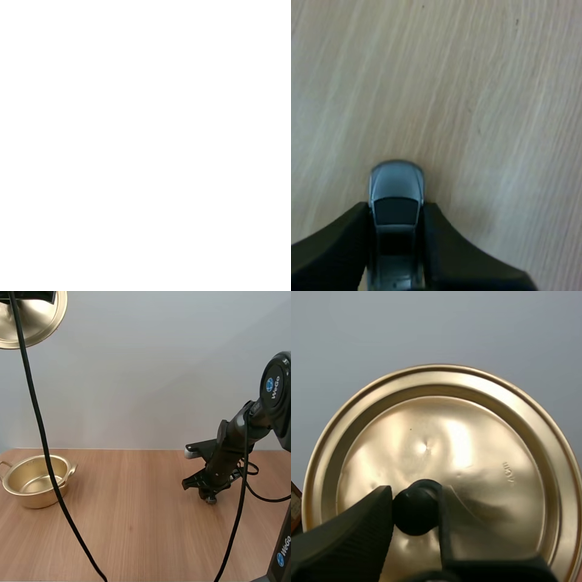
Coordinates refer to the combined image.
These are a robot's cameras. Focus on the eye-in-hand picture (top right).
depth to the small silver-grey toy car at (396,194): 4.0 inches
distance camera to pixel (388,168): 4.1 inches
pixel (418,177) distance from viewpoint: 4.1 inches
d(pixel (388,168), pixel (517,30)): 3.8 inches
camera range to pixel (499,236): 4.8 inches
